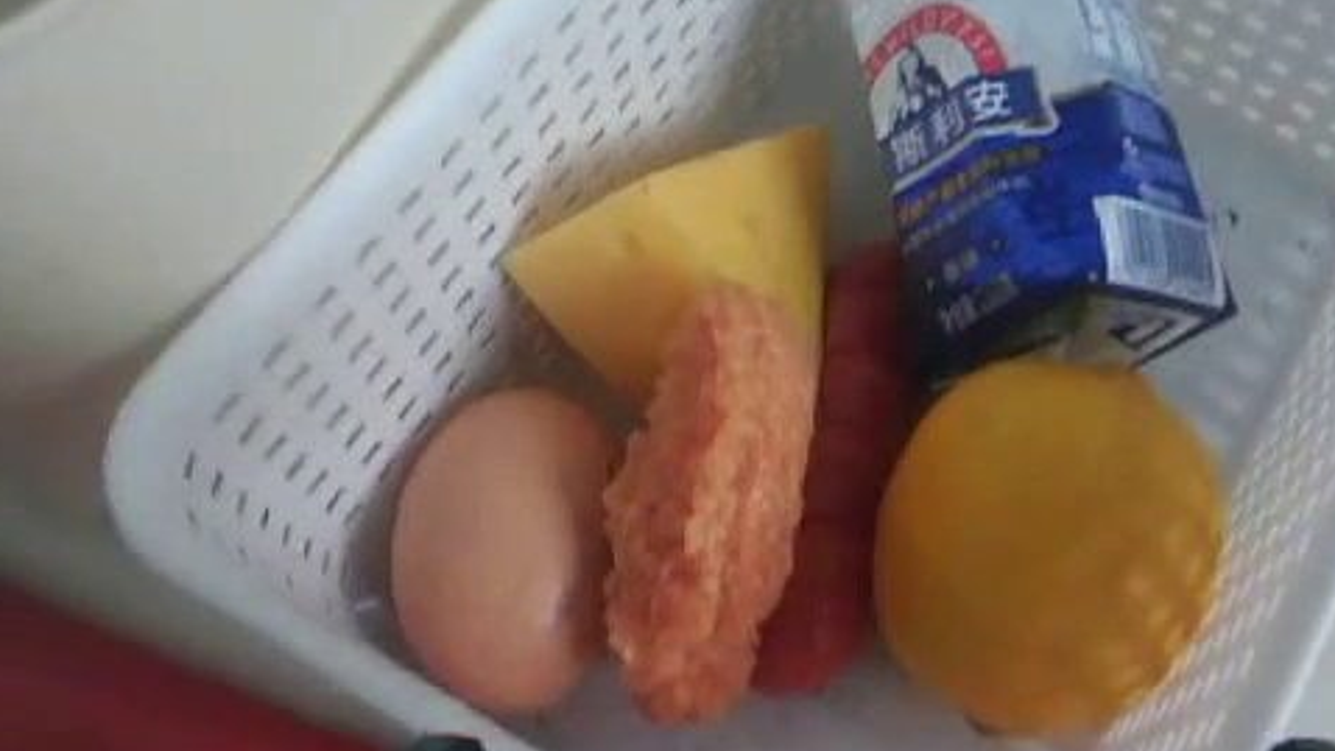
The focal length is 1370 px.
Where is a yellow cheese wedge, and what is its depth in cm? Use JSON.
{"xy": [741, 213], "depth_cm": 23.7}
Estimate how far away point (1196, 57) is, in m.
0.293
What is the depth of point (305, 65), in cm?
17.6
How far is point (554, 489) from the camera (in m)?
0.228
